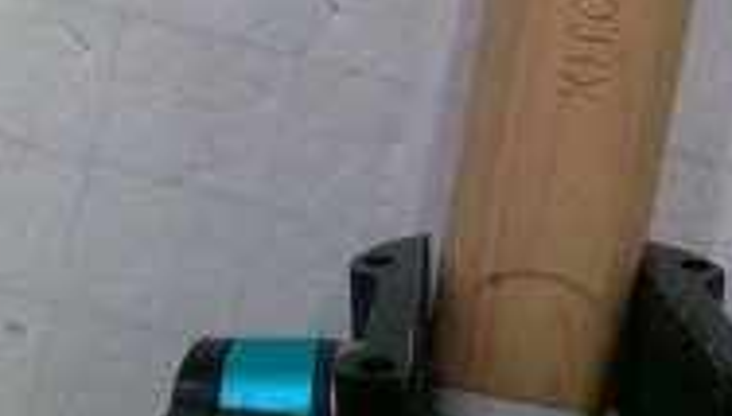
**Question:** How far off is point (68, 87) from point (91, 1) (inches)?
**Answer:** 0.5 inches

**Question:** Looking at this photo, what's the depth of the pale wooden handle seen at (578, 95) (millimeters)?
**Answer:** 79 millimeters

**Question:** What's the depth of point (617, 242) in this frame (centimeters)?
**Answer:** 7.9 centimeters

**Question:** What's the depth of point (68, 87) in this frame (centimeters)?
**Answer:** 11.4 centimeters

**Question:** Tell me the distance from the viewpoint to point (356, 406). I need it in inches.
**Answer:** 2.6 inches

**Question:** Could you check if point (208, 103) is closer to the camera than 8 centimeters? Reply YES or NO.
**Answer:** NO

